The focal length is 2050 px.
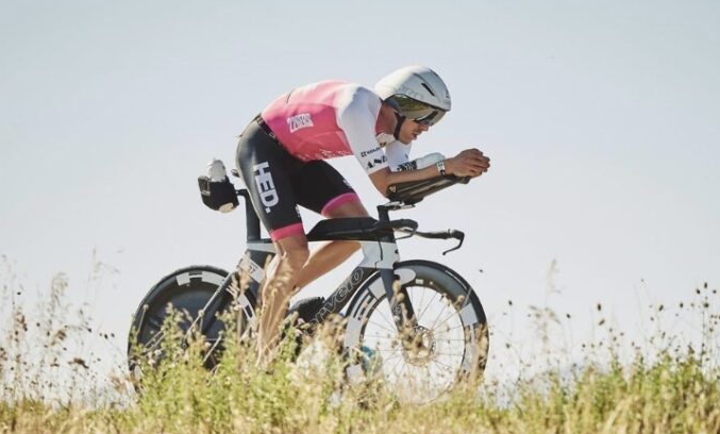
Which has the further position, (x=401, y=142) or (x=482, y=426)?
(x=401, y=142)

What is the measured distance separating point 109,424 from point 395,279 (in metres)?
3.54

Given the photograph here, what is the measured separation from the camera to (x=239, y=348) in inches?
438

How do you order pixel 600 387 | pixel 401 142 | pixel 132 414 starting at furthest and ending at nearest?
pixel 401 142 → pixel 132 414 → pixel 600 387

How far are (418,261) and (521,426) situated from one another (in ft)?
13.5

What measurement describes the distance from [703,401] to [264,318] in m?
5.38

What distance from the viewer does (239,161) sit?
51.0 feet

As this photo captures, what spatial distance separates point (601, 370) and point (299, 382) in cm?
160

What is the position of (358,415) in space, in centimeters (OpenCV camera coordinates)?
(-1, 107, 1104)

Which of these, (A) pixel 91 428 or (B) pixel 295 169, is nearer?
(A) pixel 91 428

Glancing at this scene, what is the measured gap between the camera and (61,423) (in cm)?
1169

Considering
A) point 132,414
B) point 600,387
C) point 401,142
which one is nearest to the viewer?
point 600,387

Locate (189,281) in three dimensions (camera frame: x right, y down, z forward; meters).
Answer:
(-1.44, 0.54, 17.31)

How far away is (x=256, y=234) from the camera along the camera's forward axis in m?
16.1

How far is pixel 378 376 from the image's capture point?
1296 centimetres

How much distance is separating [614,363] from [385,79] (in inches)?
187

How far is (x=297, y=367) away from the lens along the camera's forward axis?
11.2 meters

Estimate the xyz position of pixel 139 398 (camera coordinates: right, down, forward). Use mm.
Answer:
(-1424, 1173, 13230)

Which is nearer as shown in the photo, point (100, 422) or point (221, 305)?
point (100, 422)

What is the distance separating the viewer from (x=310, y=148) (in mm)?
15142

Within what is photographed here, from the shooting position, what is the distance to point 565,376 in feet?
36.4

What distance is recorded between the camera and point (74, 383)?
13.2 meters

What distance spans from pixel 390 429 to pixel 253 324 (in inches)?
180
